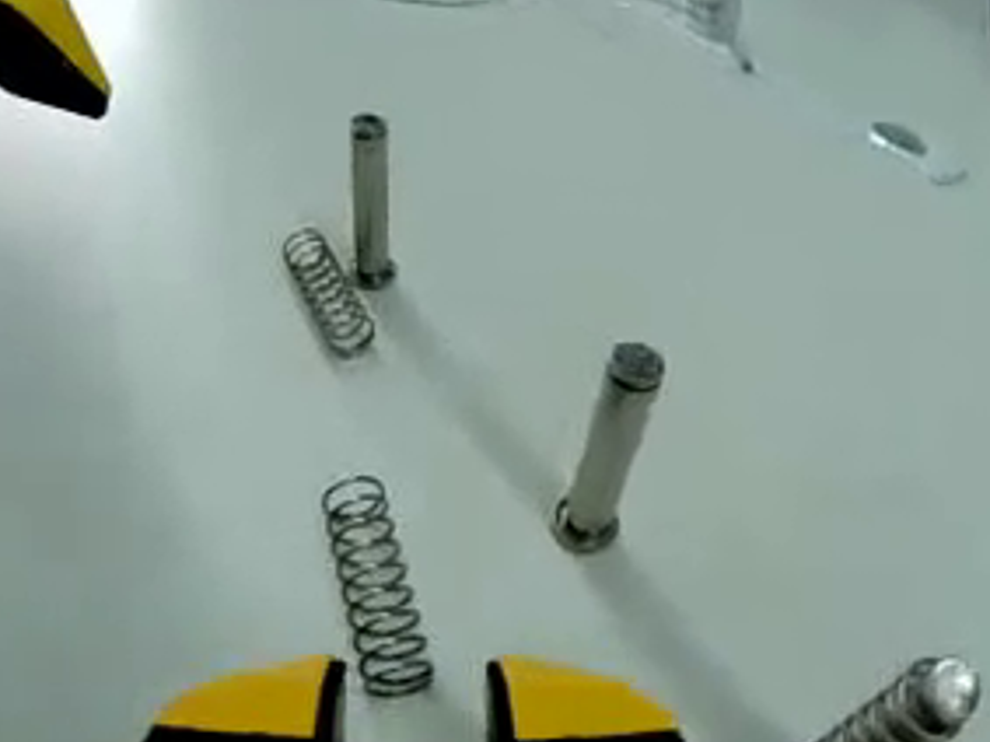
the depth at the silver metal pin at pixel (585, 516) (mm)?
165 millimetres.
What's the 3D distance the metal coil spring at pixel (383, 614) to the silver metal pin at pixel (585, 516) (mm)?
52 millimetres.
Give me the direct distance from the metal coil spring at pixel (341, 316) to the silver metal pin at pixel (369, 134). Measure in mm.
56 millimetres.
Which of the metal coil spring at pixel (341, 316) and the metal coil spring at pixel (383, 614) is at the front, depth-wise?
The metal coil spring at pixel (383, 614).
